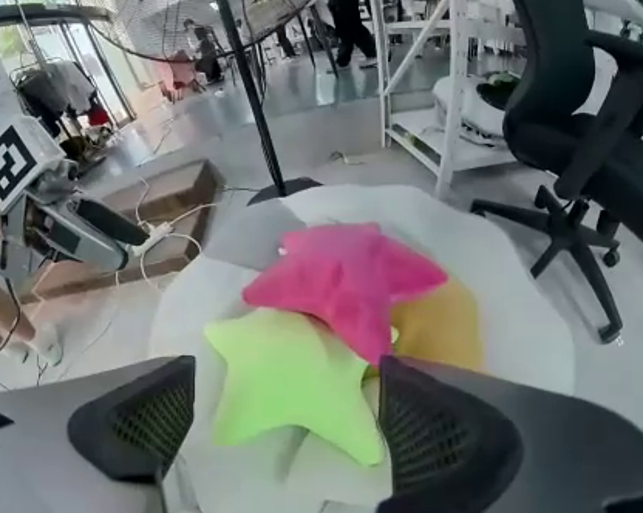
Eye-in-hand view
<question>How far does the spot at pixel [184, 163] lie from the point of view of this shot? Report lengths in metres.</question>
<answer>1.163 m</answer>
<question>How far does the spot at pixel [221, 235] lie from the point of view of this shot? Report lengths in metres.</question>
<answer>0.652 m</answer>
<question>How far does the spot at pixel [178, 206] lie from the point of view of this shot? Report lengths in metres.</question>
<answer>1.000 m</answer>
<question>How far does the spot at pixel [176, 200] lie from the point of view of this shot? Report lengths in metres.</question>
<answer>0.976 m</answer>
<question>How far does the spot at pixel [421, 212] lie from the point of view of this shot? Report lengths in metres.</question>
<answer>0.602 m</answer>
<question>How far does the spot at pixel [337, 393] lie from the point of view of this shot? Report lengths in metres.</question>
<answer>0.307 m</answer>
